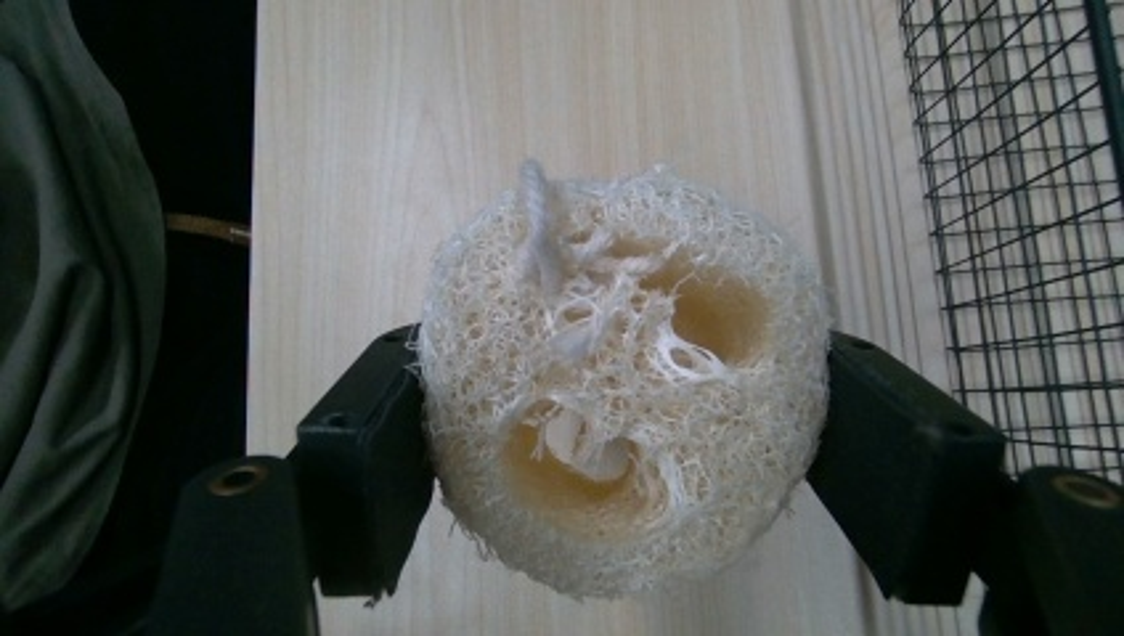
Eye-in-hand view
- Can you tell whether the pale loofah sponge is broader than 8.8 cm?
(1) Yes
(2) No
- (2)
- So how far away from us is the pale loofah sponge in this picture?
(1) 3.5 cm
(2) 5.2 cm
(3) 7.8 cm
- (3)
